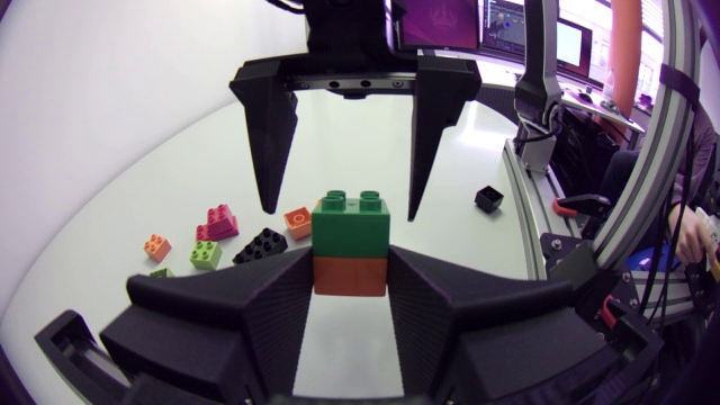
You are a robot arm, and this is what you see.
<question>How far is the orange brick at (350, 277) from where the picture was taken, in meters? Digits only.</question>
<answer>0.106</answer>
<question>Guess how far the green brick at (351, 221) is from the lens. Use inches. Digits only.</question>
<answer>4.1</answer>
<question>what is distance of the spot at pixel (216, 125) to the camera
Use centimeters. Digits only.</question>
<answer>66.8</answer>
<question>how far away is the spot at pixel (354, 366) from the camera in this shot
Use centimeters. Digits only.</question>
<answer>18.1</answer>
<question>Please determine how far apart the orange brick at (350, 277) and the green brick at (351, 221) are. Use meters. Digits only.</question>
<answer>0.026</answer>
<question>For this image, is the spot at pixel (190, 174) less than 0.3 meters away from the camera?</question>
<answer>No</answer>
